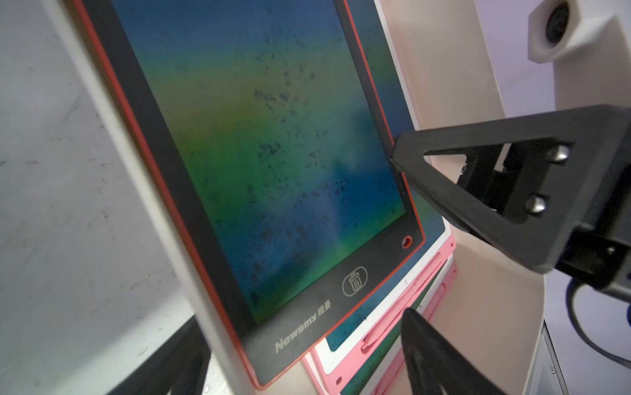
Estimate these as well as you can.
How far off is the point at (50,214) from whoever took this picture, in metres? Roughly 0.095 m.
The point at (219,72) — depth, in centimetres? I'd estimate 9.4 cm.
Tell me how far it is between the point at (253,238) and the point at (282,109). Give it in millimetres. That's roughly 62 mm.
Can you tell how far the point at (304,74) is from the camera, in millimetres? 122 mm or so.
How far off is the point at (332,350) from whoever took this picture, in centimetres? 14.7 cm or so.
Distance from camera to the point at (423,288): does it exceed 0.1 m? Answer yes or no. Yes
